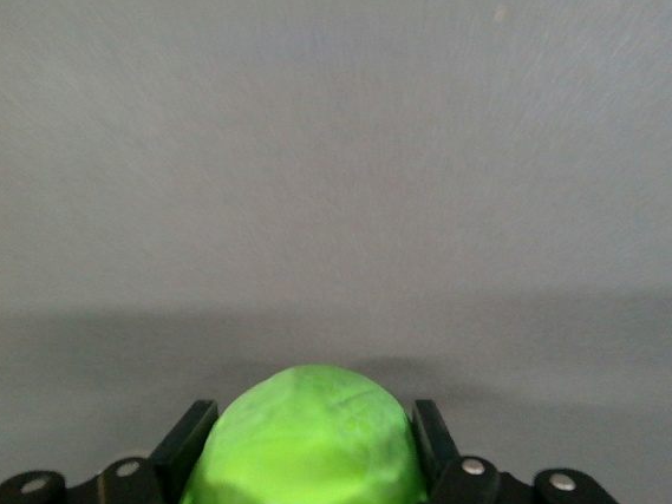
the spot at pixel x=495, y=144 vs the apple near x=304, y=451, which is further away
That would be the spot at pixel x=495, y=144.
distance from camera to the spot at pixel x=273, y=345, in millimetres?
Its depth is about 195 millimetres.
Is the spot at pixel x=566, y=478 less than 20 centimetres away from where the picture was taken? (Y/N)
Y
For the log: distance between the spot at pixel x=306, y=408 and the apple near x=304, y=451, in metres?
Approximately 0.016 metres.
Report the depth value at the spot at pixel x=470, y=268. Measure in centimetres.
That's 19.0 centimetres.
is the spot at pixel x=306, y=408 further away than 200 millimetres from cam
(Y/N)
N
